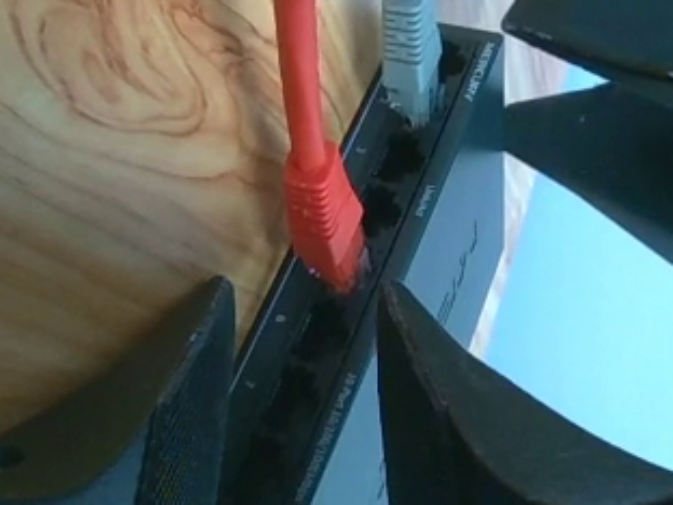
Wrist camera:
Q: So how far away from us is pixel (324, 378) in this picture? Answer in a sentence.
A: It's about 6.3 inches away.
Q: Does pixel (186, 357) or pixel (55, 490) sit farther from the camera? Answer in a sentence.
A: Pixel (186, 357) is further.
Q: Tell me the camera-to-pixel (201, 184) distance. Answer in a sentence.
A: Pixel (201, 184) sits about 5.3 inches away.
